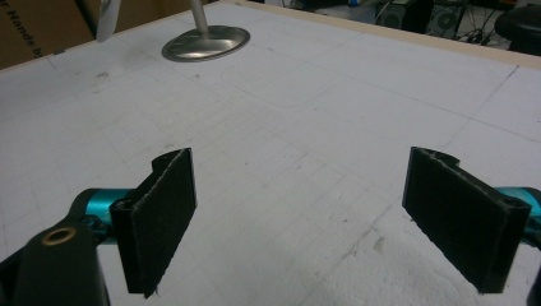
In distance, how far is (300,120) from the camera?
0.274 m

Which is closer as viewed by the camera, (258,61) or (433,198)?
(433,198)

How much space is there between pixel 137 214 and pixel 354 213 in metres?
0.153

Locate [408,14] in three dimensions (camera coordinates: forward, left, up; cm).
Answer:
(142.3, -71.7, 71.4)

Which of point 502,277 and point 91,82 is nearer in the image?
point 502,277

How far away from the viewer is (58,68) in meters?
0.457

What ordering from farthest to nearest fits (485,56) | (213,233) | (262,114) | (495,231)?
(485,56), (262,114), (213,233), (495,231)

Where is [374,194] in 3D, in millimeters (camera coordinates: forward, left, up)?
(197, -74, -30)

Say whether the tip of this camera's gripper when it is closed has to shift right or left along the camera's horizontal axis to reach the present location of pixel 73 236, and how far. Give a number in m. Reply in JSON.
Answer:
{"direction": "left", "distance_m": 0.051}

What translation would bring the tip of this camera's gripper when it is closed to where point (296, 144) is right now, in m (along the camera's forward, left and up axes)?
(0.135, -0.015, 0.014)

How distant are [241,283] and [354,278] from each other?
2.52 inches

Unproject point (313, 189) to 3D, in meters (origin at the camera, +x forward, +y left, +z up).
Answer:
(0.207, -0.032, -0.027)

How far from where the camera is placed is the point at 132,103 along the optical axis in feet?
1.105

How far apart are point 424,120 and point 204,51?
32.0cm

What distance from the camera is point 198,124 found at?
288mm

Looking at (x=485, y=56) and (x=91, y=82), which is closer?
(x=485, y=56)

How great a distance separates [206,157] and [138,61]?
11.28 inches

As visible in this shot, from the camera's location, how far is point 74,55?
1.633 ft

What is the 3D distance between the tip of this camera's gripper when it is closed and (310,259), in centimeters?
8.1

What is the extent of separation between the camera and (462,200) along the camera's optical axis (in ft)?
0.244

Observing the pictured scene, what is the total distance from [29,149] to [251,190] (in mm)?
251

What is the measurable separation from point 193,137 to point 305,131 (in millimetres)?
109

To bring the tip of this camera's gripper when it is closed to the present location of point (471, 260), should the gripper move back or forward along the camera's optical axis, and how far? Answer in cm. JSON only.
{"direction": "back", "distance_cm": 4.1}

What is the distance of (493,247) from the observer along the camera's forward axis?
65 mm

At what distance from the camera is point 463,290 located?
14.5 cm

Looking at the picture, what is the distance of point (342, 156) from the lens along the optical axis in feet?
0.754

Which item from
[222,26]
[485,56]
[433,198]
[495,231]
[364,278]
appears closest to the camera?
[495,231]
